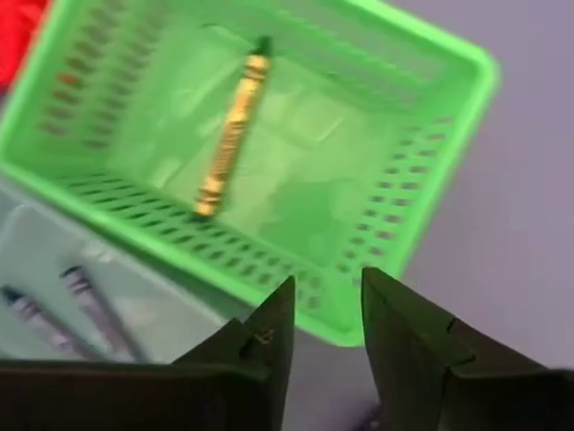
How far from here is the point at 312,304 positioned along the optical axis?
15.0cm

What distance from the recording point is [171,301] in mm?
197

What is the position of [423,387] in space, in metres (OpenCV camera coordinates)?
(0.024, 0.030, 0.067)

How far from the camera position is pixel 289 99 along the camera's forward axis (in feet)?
0.63

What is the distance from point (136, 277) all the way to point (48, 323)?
5.2 cm

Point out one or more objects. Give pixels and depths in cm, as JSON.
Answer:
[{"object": "green tray", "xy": [421, 180], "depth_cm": 14.1}]

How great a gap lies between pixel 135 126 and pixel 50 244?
7.6 centimetres

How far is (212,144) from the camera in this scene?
193 millimetres

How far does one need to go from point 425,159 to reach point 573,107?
10.2cm

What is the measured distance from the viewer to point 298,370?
195 mm

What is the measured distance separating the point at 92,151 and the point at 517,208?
0.21 meters

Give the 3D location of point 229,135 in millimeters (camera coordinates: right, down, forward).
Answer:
(-27, -37, 181)

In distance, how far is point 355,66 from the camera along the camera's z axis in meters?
0.17

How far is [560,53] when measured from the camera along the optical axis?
0.19m

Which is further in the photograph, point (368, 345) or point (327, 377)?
point (327, 377)

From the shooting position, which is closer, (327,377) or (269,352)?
(269,352)

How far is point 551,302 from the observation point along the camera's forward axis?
19.2 cm

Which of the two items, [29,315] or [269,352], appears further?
[29,315]
